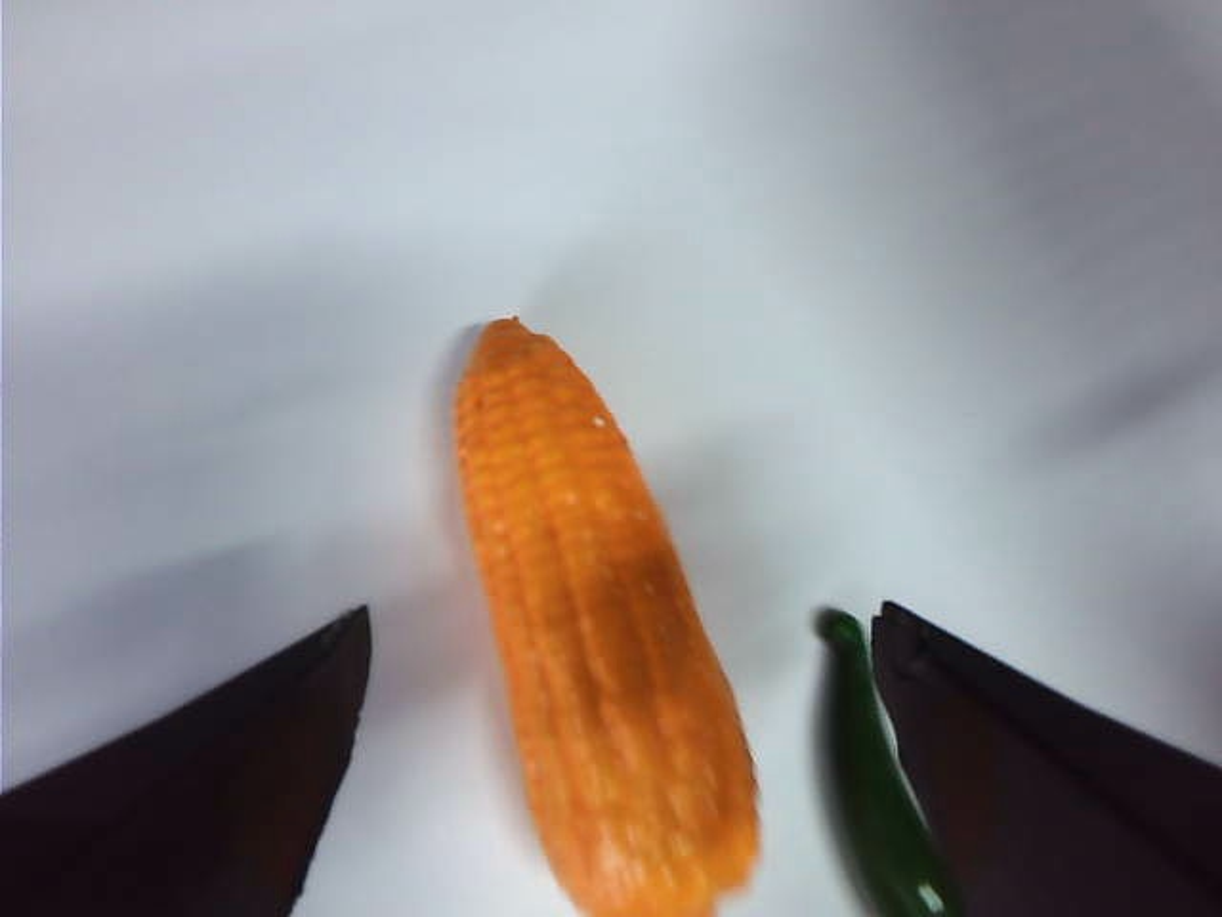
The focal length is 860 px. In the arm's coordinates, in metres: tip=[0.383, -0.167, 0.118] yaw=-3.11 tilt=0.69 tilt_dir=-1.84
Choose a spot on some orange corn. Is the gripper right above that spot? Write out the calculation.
Orange corn: pixel (634, 753)
Spot straight below the gripper: (569, 659)
Offset right in the picture ≈ 0.012 m
Offset up in the picture ≈ -0.018 m
Picture right, in the arm's axes = (cos(yaw), sin(yaw)) = (cos(-3.11), sin(-3.11)) = (-1.000, -0.032)
Picture up, in the arm's axes = (-sin(yaw), cos(yaw)) = (0.032, -1.000)
Move = offset right × picture right + offset up × picture up = 0.012 × (-1.000, -0.032) + (-0.018) × (0.032, -1.000) = (-0.013, 0.018) m
New position = tip + move = (0.383, -0.167) + (-0.013, 0.018) = (0.370, -0.149) m
Length of the move = √((-0.013)² + 0.018²) = 0.022 m
Lined up (within 0.02 m)? 0.022 ≥ 0.02, so no
